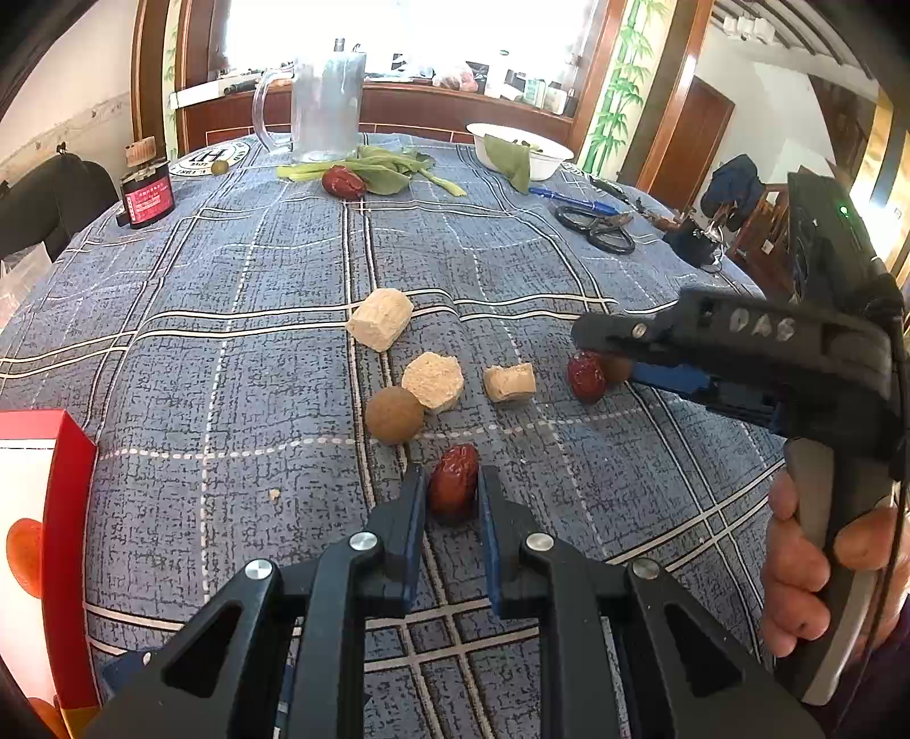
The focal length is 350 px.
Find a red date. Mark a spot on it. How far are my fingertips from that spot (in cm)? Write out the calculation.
Where the fingertips would meet: at (451, 476), depth ~ 13.1 cm
Red date: at (454, 481), depth ~ 11.6 cm
Ahead = object depth - fingertip depth = 11.6 - 13.1 = -1.5 cm
Right of the fingertips ~ 0.1 cm
Down from the fingertips ~ -0.2 cm
Total distance = sqrt(ahead**2 + right**2 + down**2) = sqrt((-1.5)**2 + 0.1**2 + (-0.2)**2) = 1.5 cm
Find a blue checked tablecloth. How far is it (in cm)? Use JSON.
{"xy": [228, 296], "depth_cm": 17.3}
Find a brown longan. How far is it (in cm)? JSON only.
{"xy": [394, 415], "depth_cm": 12.8}
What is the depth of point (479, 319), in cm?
19.2
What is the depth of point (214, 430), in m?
0.122
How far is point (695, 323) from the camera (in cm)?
8.9
